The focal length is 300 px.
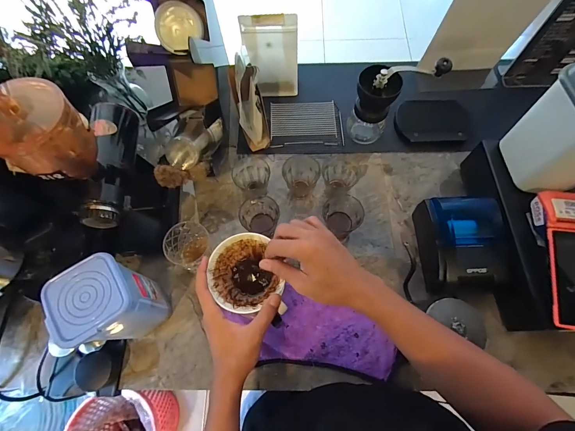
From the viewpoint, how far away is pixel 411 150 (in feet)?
2.323

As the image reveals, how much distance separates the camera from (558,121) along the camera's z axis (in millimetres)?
445

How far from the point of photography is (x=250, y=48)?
2.252 ft

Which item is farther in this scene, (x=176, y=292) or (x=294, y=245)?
(x=176, y=292)

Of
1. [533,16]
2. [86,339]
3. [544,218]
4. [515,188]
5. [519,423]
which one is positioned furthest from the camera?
[533,16]

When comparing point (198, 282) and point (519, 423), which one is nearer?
point (519, 423)

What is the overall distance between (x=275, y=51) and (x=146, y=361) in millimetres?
707

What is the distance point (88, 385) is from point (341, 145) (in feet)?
2.301

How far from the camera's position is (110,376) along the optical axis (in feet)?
1.727

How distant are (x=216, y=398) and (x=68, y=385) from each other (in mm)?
362

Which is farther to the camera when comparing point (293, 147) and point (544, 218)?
point (293, 147)

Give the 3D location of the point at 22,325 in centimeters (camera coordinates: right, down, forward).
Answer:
(-51.9, 21.5, 58.0)

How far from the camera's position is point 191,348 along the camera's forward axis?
0.561 meters

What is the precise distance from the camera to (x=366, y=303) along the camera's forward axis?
0.343 metres

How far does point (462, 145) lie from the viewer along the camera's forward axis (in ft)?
2.275

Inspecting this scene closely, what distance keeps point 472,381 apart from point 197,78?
69.7 centimetres

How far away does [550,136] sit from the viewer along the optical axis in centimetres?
46.0

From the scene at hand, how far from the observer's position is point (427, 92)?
78.1cm

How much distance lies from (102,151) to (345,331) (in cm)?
53.9

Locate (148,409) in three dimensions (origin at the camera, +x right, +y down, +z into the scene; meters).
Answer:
(-0.489, 0.683, 1.043)

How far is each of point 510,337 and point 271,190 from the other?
0.549 m

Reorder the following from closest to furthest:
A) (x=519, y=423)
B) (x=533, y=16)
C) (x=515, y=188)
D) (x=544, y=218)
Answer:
(x=519, y=423) → (x=544, y=218) → (x=515, y=188) → (x=533, y=16)

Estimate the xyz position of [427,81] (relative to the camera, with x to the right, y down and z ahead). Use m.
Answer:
(0.376, -0.359, 0.793)
